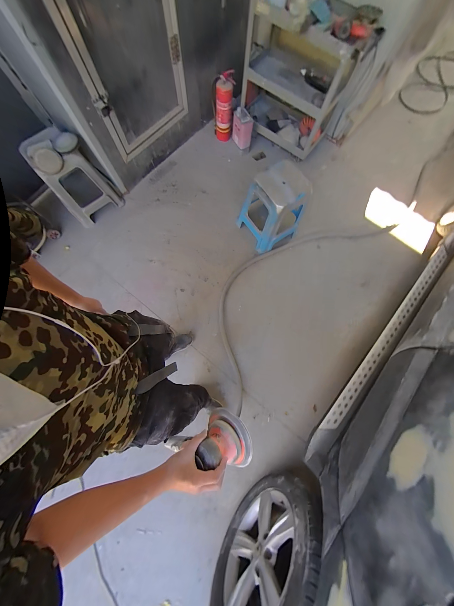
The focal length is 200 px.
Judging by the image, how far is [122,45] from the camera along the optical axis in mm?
1054

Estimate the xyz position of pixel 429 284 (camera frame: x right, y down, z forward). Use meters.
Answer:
(1.262, -0.115, 1.239)

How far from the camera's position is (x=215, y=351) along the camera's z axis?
137.8cm

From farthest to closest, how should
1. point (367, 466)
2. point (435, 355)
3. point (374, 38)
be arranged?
point (374, 38) > point (435, 355) > point (367, 466)

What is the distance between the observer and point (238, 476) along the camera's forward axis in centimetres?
121.6

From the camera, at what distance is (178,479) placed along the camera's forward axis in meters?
0.42

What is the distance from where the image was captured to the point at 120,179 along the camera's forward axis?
1469 mm

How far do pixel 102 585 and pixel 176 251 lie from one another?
6.767 ft

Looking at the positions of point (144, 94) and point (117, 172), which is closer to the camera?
point (144, 94)

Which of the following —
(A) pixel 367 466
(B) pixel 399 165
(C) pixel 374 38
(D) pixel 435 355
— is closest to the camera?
(A) pixel 367 466

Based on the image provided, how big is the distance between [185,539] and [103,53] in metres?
2.69

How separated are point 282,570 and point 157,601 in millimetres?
899

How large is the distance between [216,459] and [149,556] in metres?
1.31

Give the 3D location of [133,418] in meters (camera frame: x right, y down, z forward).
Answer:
(-0.241, 0.297, 0.512)

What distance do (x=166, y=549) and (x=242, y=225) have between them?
207.4 centimetres

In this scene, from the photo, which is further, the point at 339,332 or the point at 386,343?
the point at 339,332

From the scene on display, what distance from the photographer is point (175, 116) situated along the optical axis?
146.7cm

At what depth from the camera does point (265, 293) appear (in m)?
1.50

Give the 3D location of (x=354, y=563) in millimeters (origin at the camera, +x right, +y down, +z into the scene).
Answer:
(360, 733, 557)

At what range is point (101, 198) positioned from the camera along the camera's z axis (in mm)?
1428

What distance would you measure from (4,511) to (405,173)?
2.56 metres

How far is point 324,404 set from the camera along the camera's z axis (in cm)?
131.6

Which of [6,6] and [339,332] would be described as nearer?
[6,6]
